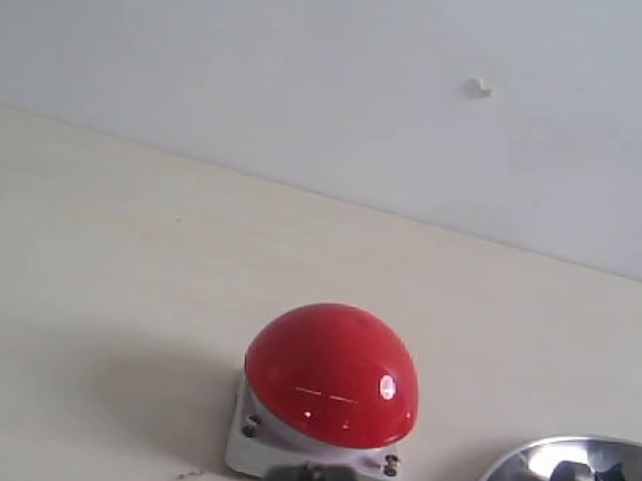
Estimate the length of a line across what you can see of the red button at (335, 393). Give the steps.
Physical span ≈ 8.7 cm
Edge pixels: (238, 387), (417, 398)
Span in the image = √((417 − 238)² + (398 − 387)²) = 179 px
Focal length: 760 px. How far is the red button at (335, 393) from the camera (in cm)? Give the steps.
Depth = focal length × physical span ÷ span in the image = 760 × 8.7 ÷ 179 = 36.9 cm
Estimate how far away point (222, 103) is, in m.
0.64
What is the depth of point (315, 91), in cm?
62.8
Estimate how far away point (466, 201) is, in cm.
68.3
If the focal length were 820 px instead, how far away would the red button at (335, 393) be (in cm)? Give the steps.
Depth = focal length × physical span ÷ span in the image = 820 × 8.7 ÷ 179 = 39.9 cm
